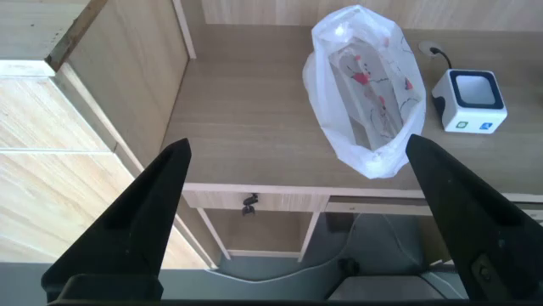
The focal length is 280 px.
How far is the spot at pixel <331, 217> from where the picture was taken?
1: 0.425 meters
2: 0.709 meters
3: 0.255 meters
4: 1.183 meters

4

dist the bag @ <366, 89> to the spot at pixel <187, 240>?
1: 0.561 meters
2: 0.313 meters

1

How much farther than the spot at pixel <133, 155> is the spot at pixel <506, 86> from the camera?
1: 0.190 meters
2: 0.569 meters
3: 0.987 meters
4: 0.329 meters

1

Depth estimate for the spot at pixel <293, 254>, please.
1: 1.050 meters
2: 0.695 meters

1

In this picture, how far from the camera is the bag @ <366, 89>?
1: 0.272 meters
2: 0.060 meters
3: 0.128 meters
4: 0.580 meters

4

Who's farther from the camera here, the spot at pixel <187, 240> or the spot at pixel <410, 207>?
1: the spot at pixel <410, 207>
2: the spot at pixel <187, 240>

2

